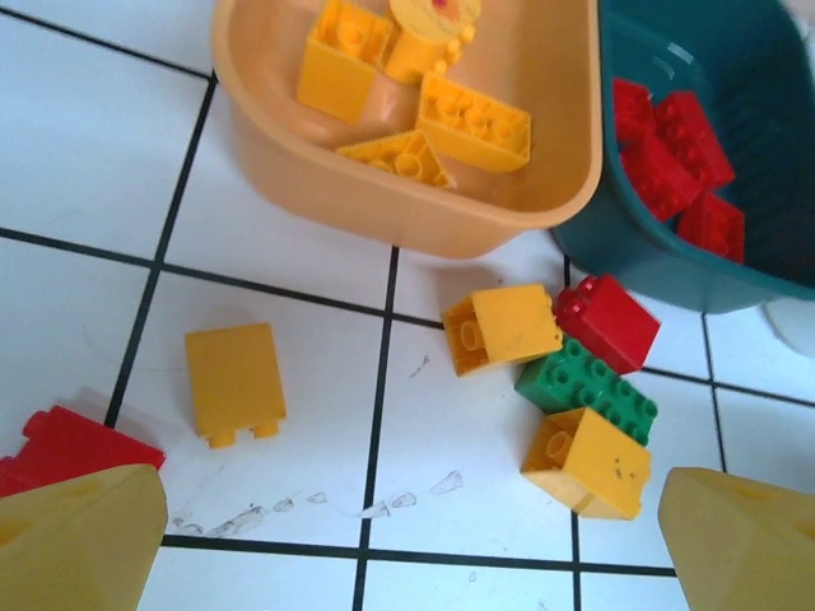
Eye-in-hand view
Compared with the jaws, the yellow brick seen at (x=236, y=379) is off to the left.
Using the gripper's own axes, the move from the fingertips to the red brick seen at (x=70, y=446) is 0.110 m to the left, 0.039 m down and 0.055 m forward.
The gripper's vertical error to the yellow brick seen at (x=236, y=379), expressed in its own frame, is 0.034 m down.
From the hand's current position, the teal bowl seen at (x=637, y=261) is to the right.
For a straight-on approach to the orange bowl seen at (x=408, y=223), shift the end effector 0.001 m to the left and 0.011 m up.
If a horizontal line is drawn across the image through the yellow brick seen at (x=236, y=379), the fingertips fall below it.
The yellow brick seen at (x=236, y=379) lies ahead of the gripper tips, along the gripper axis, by 0.085 m.
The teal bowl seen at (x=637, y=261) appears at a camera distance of 0.246 m.
